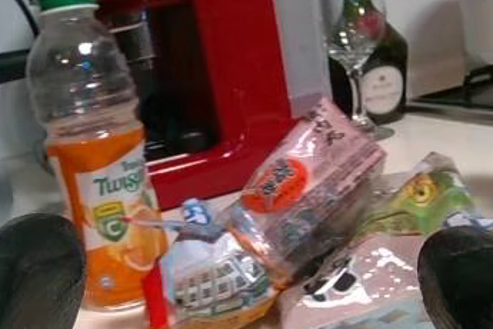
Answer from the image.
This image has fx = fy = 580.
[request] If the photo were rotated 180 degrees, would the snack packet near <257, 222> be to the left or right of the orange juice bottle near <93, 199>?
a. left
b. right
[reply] a
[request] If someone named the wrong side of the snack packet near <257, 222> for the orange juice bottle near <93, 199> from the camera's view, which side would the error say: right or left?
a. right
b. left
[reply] a
